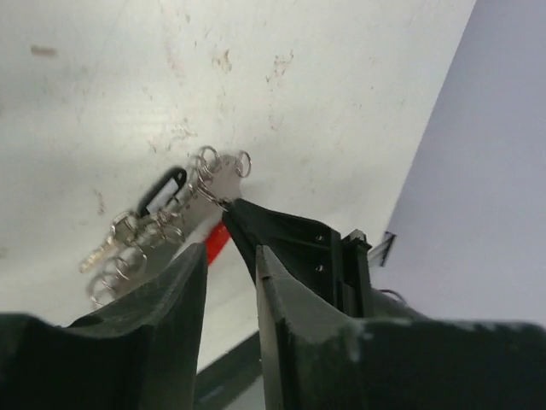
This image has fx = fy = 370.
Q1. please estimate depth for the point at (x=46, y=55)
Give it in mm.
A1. 171 mm

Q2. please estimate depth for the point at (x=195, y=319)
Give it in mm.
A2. 118 mm

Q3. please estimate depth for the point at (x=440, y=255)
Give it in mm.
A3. 851 mm

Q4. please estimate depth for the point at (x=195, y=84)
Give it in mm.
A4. 252 mm

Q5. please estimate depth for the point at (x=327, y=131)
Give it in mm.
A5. 429 mm

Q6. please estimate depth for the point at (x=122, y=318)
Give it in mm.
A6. 73 mm

